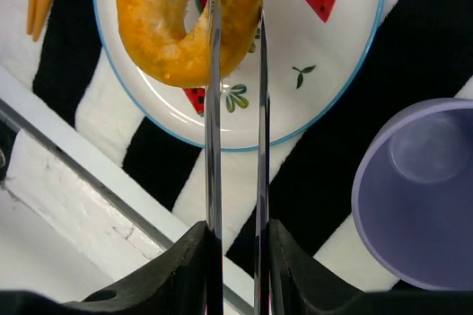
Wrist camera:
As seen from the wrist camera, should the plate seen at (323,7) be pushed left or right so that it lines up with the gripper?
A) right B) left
B) left
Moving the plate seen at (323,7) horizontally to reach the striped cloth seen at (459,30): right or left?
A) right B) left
A) right
